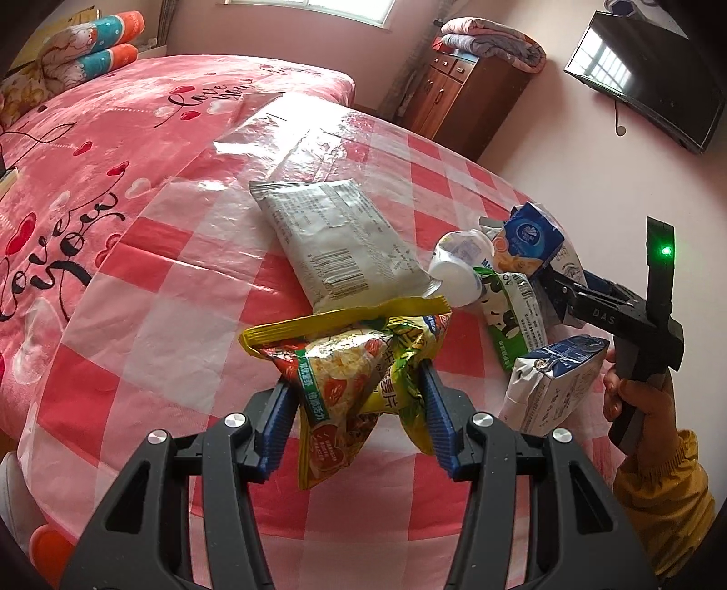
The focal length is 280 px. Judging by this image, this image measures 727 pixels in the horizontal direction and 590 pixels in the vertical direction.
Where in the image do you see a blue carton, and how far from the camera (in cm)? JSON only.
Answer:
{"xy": [532, 244], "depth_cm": 20.7}

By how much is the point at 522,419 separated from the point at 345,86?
1322 mm

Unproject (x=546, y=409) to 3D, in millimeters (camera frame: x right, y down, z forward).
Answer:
(120, 73, 138)

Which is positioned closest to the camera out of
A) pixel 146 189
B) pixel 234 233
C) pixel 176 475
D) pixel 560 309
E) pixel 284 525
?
pixel 176 475

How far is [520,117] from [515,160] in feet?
0.92

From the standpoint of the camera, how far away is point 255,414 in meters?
0.08

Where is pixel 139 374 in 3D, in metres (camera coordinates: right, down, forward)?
(-0.117, 0.042, 0.110)

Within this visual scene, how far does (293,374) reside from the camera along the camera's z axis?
3.92 inches

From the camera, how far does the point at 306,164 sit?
255 mm

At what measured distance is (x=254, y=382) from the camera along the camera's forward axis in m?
0.13

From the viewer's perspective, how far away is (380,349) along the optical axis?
0.11 meters

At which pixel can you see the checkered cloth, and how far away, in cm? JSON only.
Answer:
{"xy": [191, 290], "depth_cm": 14.7}

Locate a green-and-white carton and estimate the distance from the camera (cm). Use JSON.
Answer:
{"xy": [509, 312], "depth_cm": 19.6}

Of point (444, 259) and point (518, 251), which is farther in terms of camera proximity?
point (518, 251)

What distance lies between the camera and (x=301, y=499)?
108mm

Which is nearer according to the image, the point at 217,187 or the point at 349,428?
the point at 349,428

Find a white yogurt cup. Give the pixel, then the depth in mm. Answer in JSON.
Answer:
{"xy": [459, 267], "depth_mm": 191}

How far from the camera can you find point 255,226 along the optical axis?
190 mm

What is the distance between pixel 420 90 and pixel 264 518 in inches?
91.21

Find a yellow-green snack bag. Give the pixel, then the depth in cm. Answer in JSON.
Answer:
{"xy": [359, 359], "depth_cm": 10.5}

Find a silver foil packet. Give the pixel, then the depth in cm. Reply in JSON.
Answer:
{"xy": [336, 244], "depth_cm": 17.5}

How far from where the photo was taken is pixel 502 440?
0.06 m

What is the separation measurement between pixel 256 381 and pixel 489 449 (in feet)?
0.38
